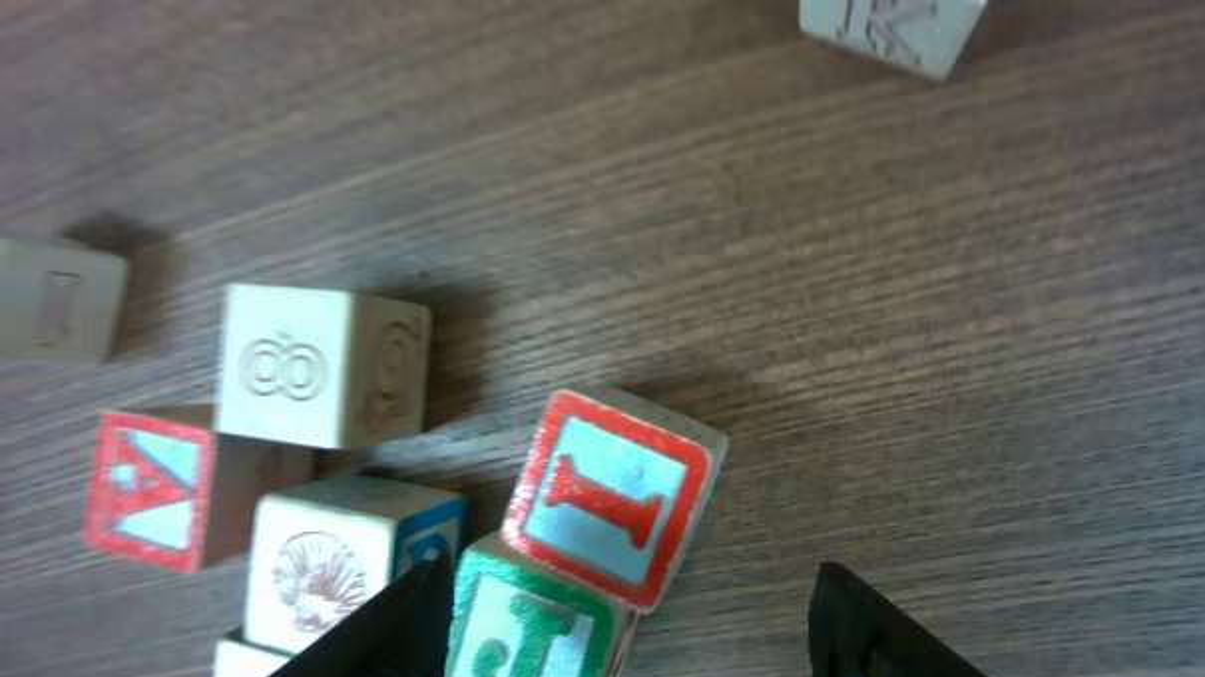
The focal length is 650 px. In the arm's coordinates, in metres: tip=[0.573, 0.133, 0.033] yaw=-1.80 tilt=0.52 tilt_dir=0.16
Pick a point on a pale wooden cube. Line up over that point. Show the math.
Pale wooden cube: at (325, 349)
Spot straight below the gripper: (647, 569)
Offset right in the image ~ -0.063 m
Offset up in the image ~ 0.038 m
Image right, in the arm's axes = (cos(yaw), sin(yaw)) = (cos(-1.80), sin(-1.80)) = (-0.227, -0.974)
Image up, in the arm's axes = (-sin(yaw), cos(yaw)) = (0.974, -0.227)
Move = offset right * image right + offset up * image up = -0.063 * (-0.227, -0.974) + 0.038 * (0.974, -0.227) = (0.051, 0.053) m
Goal = tip + move = (0.573, 0.133) + (0.051, 0.053) = (0.624, 0.186) m
Distance to move = sqrt(0.051**2 + 0.053**2) = 0.074 m
Lined up before the move (within 0.02 m)? 0.074 >= 0.02, so no
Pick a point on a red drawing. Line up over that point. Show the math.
Red drawing: at (572, 490)
Spot straight below the gripper: (647, 569)
Offset right in the image ~ -0.013 m
Offset up in the image ~ 0.012 m
Image right, in the arm's axes = (cos(yaw), sin(yaw)) = (cos(-1.80), sin(-1.80)) = (-0.227, -0.974)
Image up, in the arm's axes = (-sin(yaw), cos(yaw)) = (0.974, -0.227)
Move = offset right * image right + offset up * image up = -0.013 * (-0.227, -0.974) + 0.012 * (0.974, -0.227) = (0.015, 0.010) m
Goal = tip + move = (0.573, 0.133) + (0.015, 0.010) = (0.588, 0.143) m
Distance to move = sqrt(0.015**2 + 0.010**2) = 0.018 m
Lined up before the move (within 0.02 m)? 0.018 < 0.02, so yes
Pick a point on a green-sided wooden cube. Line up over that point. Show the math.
Green-sided wooden cube: at (542, 634)
Spot straight below the gripper: (647, 569)
Offset right in the image ~ -0.018 m
Offset up in the image ~ -0.011 m
Image right, in the arm's axes = (cos(yaw), sin(yaw)) = (cos(-1.80), sin(-1.80)) = (-0.227, -0.974)
Image up, in the arm's axes = (-sin(yaw), cos(yaw)) = (0.974, -0.227)
Move = offset right * image right + offset up * image up = -0.018 * (-0.227, -0.974) + (-0.011) * (0.974, -0.227) = (-0.007, 0.020) m
Goal = tip + move = (0.573, 0.133) + (-0.007, 0.020) = (0.566, 0.153) m
Distance to move = sqrt((-0.007)**2 + 0.020**2) = 0.021 m
Lined up before the move (within 0.02 m)? 0.021 >= 0.02, so no
